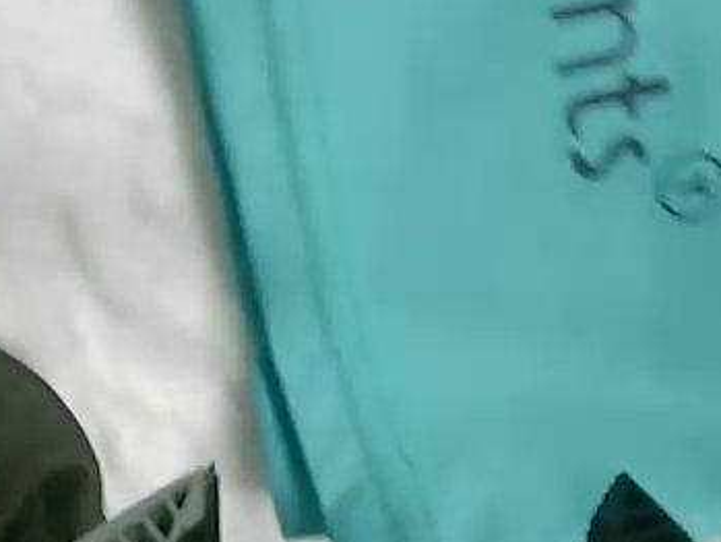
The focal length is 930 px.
The surface at (614, 460) nearer to the lens than the surface at (246, 152)? (yes/no)
No.

Give me the range from the camera to the surface at (606, 1).
0.165 m.

How far from the camera would you say the surface at (230, 288) is?
0.177 m.

I want to know how far the surface at (527, 104) is from the camera.
0.170 m.

Please verify whether the lens is less than 0.1 m from the surface at (604, 61). (yes/no)
No.

What is the distance between the camera and the surface at (116, 104)?
0.165 m.

